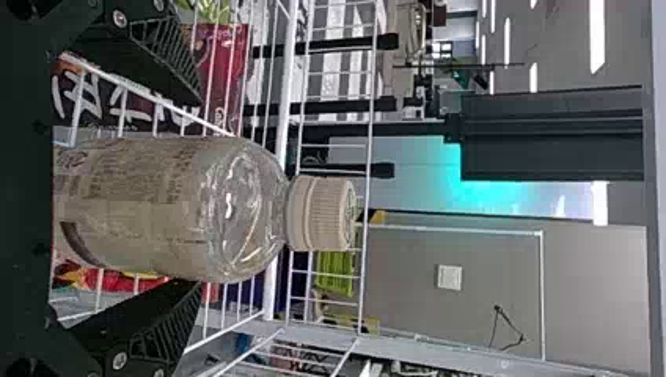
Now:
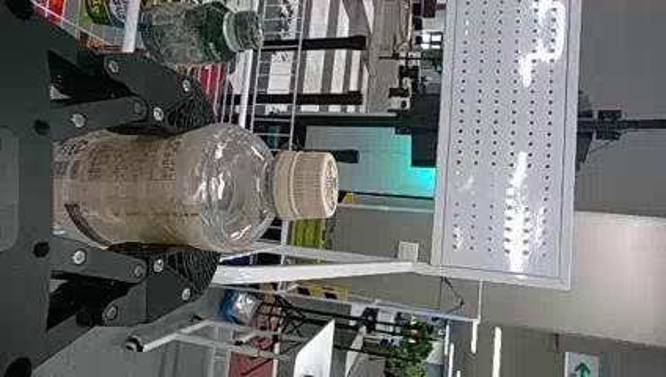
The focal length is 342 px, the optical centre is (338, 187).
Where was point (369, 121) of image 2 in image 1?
[408, 129]
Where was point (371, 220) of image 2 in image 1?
[405, 241]
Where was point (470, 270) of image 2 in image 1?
out of view
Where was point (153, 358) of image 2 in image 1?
out of view
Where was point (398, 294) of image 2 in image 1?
[441, 326]
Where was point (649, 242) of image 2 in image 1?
out of view
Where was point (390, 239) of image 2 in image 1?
[428, 263]
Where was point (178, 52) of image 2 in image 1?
out of view
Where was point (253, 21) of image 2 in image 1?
out of view
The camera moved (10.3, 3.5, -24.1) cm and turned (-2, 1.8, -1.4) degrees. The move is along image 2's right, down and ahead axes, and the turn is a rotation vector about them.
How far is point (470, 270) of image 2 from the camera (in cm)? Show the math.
In image 1: out of view, so can't triangulate
Depth ≈ 49.8 cm
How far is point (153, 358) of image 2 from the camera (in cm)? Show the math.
In image 1: out of view, so can't triangulate
Depth ≈ 162.1 cm
